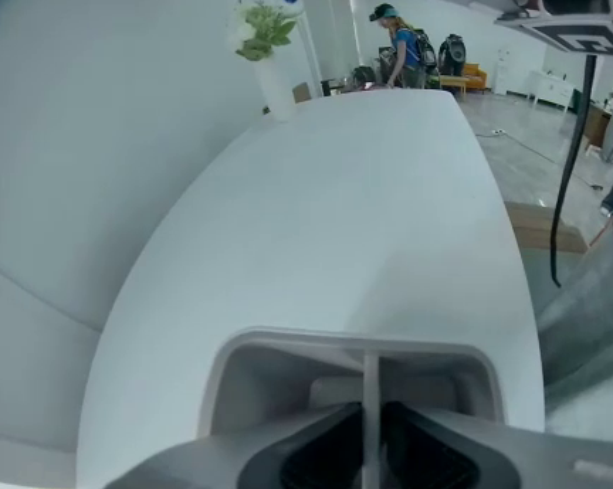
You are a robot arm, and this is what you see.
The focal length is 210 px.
Does the spot at pixel (x=206, y=274) lie farther from the camera than the spot at pixel (x=271, y=296)?
=> yes
What distance separates the spot at pixel (x=510, y=333) from the camera?
=> about 11.6 centimetres
How far does the spot at pixel (x=369, y=142) lie from the point of view of this shot?
=> about 38.6 centimetres
